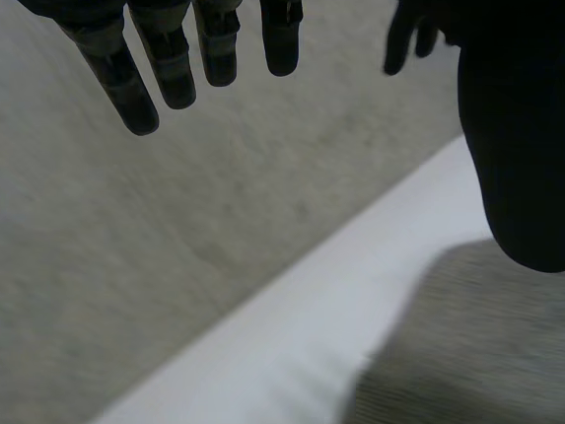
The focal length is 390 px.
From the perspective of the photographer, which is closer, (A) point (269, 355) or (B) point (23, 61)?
(A) point (269, 355)

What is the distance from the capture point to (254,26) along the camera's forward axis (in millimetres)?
697

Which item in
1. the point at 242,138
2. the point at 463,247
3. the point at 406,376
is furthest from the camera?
the point at 242,138

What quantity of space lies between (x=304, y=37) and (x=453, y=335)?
2.044ft

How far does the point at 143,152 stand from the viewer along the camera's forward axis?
612 mm

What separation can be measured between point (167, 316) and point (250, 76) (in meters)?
0.429

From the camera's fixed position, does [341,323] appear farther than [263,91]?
No

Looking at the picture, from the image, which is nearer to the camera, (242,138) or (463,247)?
(463,247)

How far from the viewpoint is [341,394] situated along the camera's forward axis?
0.295 m

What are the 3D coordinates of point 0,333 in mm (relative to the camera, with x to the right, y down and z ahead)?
(-380, 165, 528)

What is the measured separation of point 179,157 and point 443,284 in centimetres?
44.9

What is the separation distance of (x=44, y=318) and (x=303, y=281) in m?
0.369

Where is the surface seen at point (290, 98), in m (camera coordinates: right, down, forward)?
(0.015, -0.209, 0.713)

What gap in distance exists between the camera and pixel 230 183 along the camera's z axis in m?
0.661

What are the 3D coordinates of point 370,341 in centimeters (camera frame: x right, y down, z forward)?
(7.7, 11.4, 33.6)

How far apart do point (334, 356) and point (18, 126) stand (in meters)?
0.529

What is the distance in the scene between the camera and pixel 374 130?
0.780 meters

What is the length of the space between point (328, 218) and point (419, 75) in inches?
15.35

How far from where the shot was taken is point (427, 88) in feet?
2.757

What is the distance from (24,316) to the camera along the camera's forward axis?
1.768 ft

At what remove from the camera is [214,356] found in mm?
512

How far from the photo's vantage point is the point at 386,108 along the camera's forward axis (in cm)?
79.4

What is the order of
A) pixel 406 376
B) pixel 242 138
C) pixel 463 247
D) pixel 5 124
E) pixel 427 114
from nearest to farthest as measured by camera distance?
pixel 406 376 < pixel 463 247 < pixel 5 124 < pixel 242 138 < pixel 427 114
